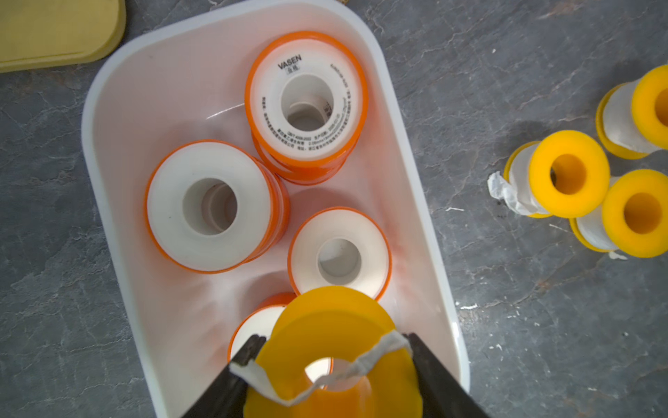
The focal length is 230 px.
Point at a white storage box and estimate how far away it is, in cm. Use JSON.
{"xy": [165, 94], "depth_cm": 14.7}
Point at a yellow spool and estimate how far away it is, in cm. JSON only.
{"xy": [332, 323], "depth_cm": 7.5}
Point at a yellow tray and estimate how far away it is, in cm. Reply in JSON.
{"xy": [80, 19], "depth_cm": 18.4}
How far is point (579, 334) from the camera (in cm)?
18.8
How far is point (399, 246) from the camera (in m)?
0.158
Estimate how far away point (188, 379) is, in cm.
13.8
